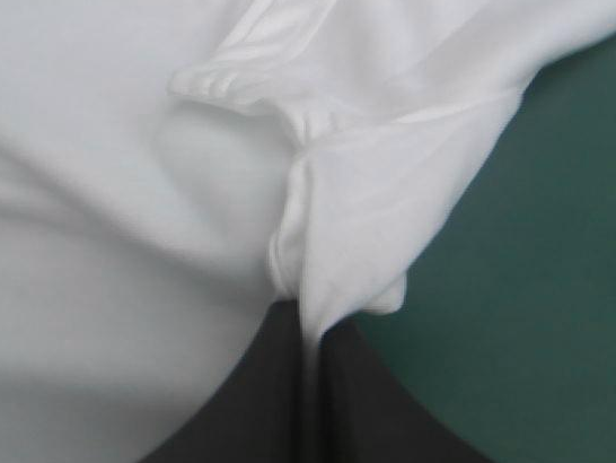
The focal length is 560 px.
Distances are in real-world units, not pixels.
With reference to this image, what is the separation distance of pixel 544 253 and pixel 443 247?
4.2 centimetres

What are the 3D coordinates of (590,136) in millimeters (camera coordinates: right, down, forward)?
(123, -42, 245)

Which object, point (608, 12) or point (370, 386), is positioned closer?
point (370, 386)

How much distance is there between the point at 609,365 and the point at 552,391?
0.026 meters

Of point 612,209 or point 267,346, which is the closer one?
point 267,346

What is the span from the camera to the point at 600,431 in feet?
0.790

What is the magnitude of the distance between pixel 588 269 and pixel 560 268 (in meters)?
0.012

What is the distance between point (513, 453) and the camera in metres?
0.242

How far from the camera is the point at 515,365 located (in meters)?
0.242

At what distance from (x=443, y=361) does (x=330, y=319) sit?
14.9cm

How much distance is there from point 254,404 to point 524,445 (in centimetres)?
19.9

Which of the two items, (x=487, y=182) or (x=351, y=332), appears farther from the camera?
(x=487, y=182)

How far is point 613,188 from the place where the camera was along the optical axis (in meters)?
0.244

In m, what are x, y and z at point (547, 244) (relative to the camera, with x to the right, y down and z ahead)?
(0.103, 0.005, 0.244)

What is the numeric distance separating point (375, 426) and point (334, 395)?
0.011 metres

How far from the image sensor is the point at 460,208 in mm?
246

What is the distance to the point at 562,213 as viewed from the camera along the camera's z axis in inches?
9.61

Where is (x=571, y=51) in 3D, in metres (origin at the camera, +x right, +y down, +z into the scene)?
(0.115, -0.079, 0.243)

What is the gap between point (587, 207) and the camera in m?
0.244

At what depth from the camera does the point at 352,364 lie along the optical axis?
3.65 inches

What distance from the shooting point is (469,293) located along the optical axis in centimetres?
24.4
